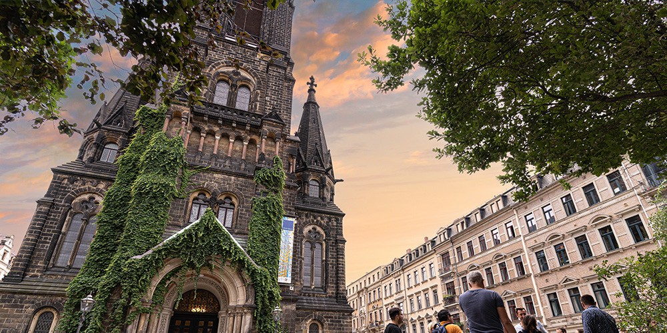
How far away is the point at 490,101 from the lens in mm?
9125

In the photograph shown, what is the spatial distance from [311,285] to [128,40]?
1827cm

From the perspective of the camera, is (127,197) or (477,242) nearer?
(127,197)

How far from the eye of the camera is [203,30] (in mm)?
23953

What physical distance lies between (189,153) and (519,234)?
1108 inches

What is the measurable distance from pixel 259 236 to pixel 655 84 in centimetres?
1549

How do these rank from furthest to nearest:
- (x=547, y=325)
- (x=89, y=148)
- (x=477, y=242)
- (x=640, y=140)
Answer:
(x=477, y=242)
(x=547, y=325)
(x=89, y=148)
(x=640, y=140)

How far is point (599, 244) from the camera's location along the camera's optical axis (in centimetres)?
2359

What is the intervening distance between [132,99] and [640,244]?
114 feet

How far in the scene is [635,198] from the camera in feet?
72.0

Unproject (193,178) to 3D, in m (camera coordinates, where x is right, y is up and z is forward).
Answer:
(-7.64, -0.63, 18.39)

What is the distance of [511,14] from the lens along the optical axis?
7.36 metres

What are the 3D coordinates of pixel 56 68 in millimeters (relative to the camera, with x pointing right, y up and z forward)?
(-4563, 1609, 5566)

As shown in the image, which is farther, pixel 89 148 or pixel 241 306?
pixel 89 148

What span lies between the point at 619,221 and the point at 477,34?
22.8 m

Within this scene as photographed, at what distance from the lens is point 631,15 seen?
608 cm

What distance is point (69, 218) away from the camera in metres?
17.6

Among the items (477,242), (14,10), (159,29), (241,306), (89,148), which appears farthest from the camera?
(477,242)

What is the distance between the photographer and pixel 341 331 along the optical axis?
20.0 meters

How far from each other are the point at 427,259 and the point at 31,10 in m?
45.2

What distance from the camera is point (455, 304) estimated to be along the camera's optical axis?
35.3 m

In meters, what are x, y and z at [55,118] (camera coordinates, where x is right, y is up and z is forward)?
(-5.20, 0.90, 6.32)

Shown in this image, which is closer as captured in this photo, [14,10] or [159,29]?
[14,10]
